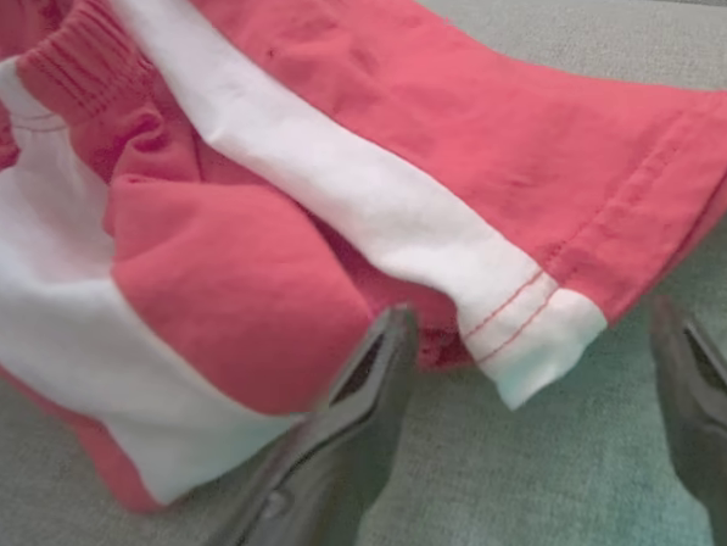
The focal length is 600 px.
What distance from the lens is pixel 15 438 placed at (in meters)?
0.169

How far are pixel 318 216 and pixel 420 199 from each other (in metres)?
0.024

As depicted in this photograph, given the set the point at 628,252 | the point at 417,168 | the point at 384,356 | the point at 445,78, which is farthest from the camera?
the point at 445,78

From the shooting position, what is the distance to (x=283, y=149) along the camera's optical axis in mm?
151

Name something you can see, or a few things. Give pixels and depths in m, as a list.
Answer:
- garment [425,68]: 0.168 m

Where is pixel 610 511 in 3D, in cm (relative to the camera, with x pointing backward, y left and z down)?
(-11.5, -5.0, 4.9)

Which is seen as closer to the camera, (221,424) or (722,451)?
(722,451)

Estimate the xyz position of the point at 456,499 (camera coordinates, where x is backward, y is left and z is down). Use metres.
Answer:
(-0.127, -0.019, 0.048)

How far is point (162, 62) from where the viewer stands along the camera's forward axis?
0.560ft

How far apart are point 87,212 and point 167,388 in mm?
58

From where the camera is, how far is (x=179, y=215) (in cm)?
13.4

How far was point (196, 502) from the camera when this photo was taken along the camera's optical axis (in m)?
0.143

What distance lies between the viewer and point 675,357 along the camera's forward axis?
86 millimetres

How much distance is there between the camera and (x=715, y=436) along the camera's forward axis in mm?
72

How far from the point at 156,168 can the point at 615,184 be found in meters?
0.111

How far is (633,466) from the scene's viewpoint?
11.9 cm

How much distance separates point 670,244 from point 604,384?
0.037 metres

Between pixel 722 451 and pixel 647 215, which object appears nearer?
pixel 722 451
